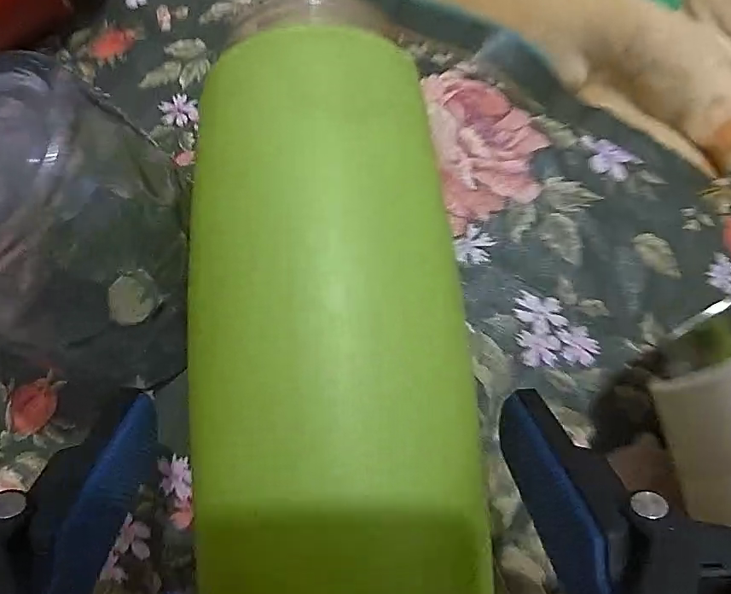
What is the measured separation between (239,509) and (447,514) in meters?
0.037

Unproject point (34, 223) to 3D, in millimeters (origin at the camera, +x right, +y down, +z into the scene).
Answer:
(-59, -13, 81)

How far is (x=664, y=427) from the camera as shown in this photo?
12.3 centimetres

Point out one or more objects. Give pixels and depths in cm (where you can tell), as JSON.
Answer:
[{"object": "clear glass cup", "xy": [35, 219]}, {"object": "green bottle", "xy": [333, 364], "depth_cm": 9.2}]

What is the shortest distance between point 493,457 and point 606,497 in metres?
0.070

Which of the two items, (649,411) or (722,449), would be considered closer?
(722,449)

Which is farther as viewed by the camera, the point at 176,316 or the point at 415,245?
the point at 176,316

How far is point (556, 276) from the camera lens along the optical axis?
6.27 inches

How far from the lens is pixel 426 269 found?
4.14 inches

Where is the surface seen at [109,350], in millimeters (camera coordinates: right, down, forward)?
(-65, 14, 124)

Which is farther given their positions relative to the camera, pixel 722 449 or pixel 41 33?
pixel 41 33

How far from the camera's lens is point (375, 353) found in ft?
0.309

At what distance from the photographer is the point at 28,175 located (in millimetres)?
81

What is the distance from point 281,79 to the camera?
0.358ft

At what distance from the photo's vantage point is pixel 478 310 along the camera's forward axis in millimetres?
157

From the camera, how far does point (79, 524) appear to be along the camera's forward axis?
0.231 feet

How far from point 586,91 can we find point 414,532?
1.027 ft

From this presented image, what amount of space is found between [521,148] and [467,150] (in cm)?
1.9
